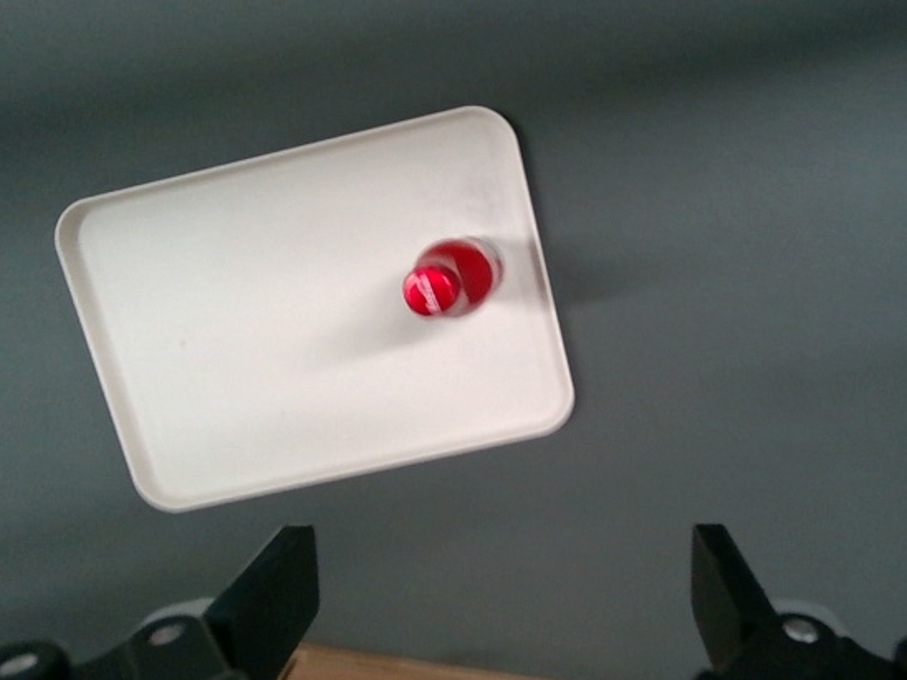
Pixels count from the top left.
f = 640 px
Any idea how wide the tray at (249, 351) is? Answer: 26.7 cm
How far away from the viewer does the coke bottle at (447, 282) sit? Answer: 33.1 cm
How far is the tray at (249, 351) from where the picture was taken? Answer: 51.8 cm
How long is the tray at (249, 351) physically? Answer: 37.8 cm
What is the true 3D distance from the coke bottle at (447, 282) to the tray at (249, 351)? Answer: 27.0 cm
